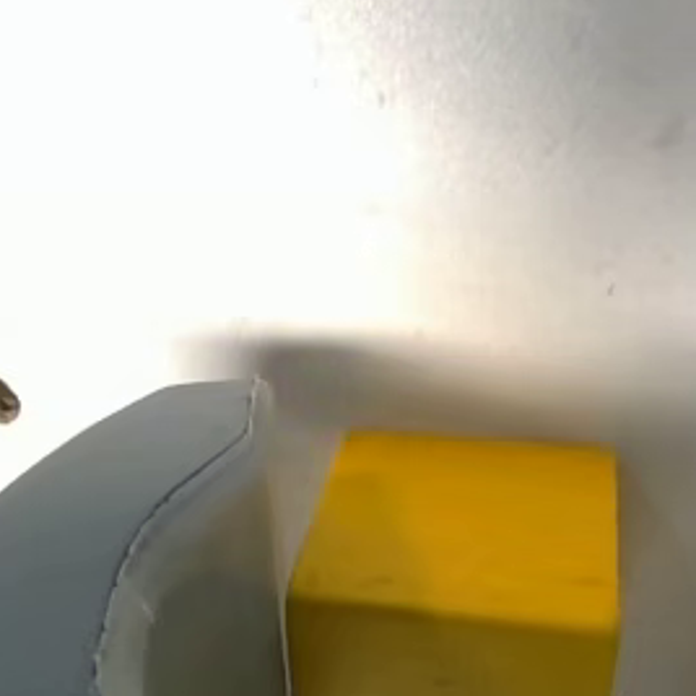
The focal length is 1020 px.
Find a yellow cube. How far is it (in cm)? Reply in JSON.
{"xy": [455, 585], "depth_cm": 12.2}
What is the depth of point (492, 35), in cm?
12.1
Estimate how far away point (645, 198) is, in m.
0.127
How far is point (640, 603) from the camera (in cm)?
16.2
